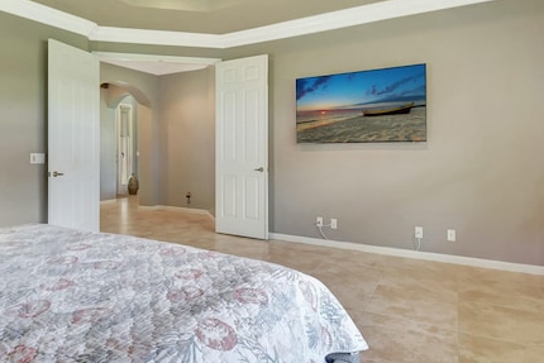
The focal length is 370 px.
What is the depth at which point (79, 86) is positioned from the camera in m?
3.92

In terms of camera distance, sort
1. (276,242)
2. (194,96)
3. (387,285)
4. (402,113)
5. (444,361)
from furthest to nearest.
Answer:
(194,96) > (276,242) > (402,113) > (387,285) > (444,361)

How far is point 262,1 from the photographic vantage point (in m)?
3.58

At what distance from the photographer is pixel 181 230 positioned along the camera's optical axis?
5.12 metres

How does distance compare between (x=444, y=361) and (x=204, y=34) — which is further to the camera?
(x=204, y=34)

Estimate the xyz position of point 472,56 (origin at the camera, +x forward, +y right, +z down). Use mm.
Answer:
(3537, 1858, -1183)

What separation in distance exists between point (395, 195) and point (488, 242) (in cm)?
88

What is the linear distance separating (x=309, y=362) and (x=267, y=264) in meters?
0.35

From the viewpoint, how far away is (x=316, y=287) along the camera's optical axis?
1379mm

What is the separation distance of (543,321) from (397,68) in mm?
2363

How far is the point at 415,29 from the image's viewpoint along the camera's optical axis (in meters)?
3.71

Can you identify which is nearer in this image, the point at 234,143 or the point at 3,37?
the point at 3,37

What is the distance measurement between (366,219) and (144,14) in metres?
3.27

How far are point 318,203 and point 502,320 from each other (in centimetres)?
208

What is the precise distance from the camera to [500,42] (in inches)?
135

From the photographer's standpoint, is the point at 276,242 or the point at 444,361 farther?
the point at 276,242

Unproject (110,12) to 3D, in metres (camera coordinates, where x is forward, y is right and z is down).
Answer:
(3.73, -1.75, -1.84)

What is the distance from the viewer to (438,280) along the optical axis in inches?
130

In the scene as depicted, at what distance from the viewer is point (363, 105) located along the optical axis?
3.95 m

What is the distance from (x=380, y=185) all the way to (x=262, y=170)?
1355 mm

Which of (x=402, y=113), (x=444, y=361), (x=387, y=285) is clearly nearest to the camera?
(x=444, y=361)

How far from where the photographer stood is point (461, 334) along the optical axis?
2413mm

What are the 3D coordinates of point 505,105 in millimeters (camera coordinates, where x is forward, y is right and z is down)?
(3471, 2080, -699)
